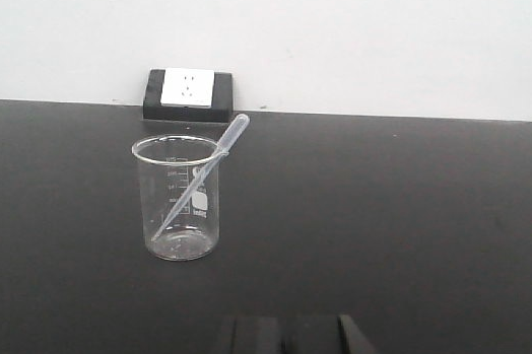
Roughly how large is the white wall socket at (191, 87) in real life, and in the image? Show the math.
True size ≈ 8.3 cm
Edges: (163, 86), (212, 89)
Size in the image = √((212 - 163)² + (89 - 86)²) = 49 px
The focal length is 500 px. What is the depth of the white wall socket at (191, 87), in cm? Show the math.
Depth = focal length × true size / size in the image = 500 × 8.3 / 49 = 84.7 cm
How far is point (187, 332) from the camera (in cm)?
35.9
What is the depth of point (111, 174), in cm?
61.8
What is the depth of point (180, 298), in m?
0.394
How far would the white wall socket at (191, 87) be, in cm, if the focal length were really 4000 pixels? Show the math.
Depth = focal length × true size / size in the image = 4000 × 8.3 / 49 = 677.6 cm
